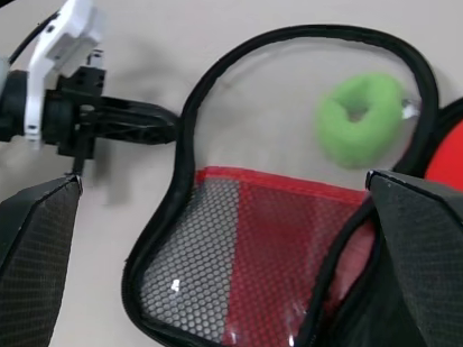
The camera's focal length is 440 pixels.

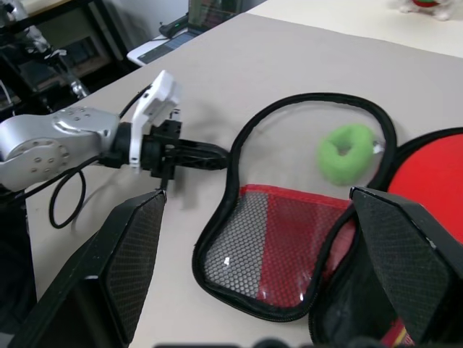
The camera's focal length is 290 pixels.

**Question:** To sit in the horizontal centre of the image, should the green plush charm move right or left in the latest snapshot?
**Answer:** left

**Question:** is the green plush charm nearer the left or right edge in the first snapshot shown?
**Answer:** right

